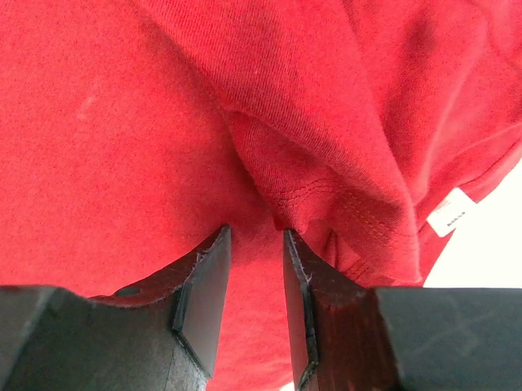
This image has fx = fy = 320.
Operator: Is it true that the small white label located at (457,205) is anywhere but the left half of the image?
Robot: yes
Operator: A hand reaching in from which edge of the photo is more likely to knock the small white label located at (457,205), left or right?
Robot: right
